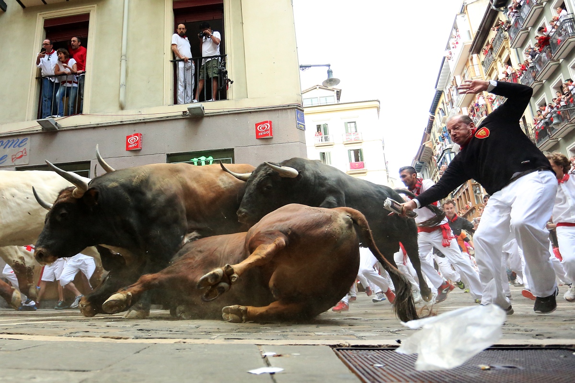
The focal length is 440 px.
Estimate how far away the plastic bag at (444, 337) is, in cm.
128.3
